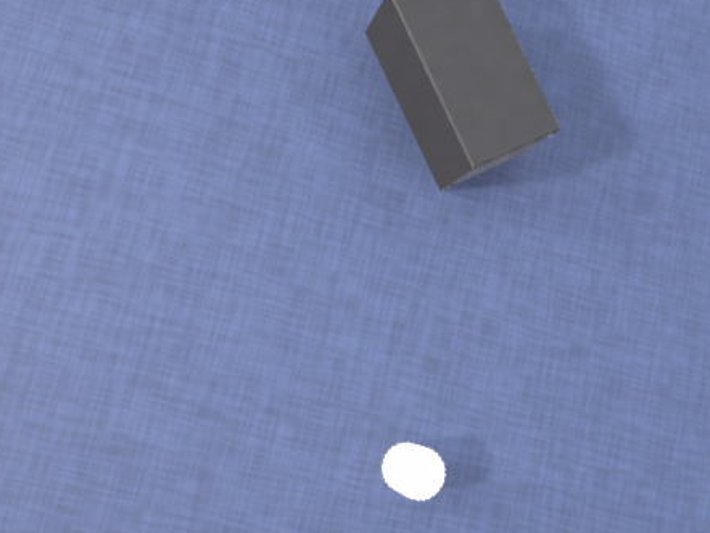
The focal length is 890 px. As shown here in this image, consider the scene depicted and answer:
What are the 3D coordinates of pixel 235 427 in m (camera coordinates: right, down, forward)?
(-0.043, 0.057, 0.323)

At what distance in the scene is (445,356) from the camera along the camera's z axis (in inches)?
13.43

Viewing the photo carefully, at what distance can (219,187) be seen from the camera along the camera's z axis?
1.086 ft

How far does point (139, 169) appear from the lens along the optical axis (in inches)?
12.82

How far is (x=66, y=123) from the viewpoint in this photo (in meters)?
0.32

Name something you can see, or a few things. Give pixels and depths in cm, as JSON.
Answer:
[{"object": "cap", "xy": [412, 471], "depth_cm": 31.3}, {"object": "box", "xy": [459, 73], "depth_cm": 31.1}]

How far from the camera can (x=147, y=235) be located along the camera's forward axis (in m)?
0.32

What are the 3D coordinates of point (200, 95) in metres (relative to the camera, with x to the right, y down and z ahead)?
(-0.058, -0.064, 0.333)

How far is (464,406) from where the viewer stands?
340 millimetres

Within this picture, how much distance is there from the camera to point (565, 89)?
0.36m

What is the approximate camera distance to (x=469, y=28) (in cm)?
31.4

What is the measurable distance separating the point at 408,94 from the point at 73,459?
177mm
